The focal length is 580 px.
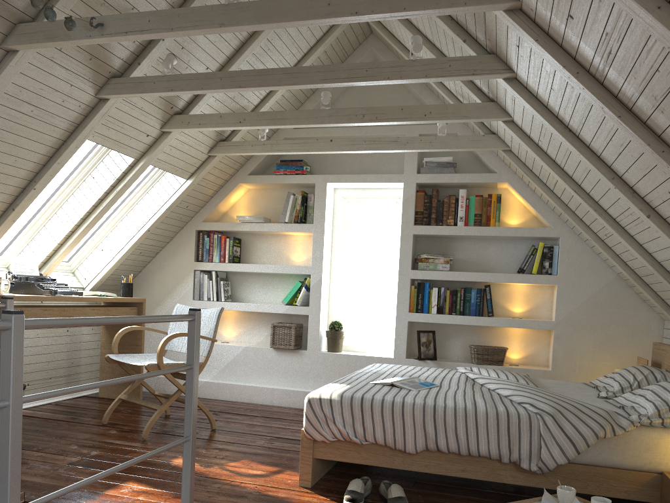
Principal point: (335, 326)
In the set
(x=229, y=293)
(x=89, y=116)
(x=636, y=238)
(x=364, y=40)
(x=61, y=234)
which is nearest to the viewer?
(x=636, y=238)

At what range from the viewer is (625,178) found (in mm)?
2356

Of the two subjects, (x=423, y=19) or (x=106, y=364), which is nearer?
(x=423, y=19)

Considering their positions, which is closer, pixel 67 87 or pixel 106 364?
pixel 67 87

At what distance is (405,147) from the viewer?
378 centimetres

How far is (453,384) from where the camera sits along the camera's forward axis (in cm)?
296

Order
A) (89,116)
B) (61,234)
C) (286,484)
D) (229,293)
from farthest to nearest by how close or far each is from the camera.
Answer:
(229,293) → (61,234) → (89,116) → (286,484)

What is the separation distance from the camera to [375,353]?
463cm

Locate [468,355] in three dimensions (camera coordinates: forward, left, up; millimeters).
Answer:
(4432, -1026, -228)

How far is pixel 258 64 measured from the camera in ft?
12.2

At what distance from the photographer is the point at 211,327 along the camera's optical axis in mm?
3697

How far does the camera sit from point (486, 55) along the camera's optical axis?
2474 millimetres

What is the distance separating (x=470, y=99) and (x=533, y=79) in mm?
1214

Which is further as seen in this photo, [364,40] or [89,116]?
[364,40]

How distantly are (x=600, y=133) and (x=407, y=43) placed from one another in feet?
6.23

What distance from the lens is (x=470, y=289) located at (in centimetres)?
426

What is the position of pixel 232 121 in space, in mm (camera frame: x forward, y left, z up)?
(3459, 616, 1231)

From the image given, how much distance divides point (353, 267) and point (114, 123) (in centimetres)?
220

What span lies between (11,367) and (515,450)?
1864mm

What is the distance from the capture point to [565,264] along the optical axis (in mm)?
4030

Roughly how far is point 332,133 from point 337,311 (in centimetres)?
141

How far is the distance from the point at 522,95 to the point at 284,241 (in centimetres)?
265

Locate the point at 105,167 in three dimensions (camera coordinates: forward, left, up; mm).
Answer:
(3727, 1485, 1025)
